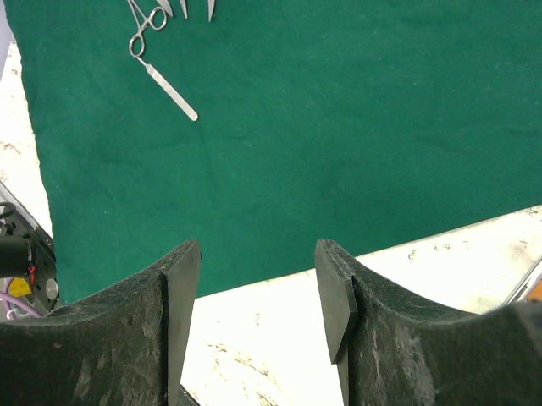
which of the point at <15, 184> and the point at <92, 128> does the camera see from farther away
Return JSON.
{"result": "point at <15, 184>"}
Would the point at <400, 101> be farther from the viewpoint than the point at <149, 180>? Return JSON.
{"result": false}
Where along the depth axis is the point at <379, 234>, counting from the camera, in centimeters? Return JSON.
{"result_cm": 25.2}
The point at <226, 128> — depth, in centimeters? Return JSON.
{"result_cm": 32.5}
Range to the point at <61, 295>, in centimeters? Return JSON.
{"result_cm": 45.2}
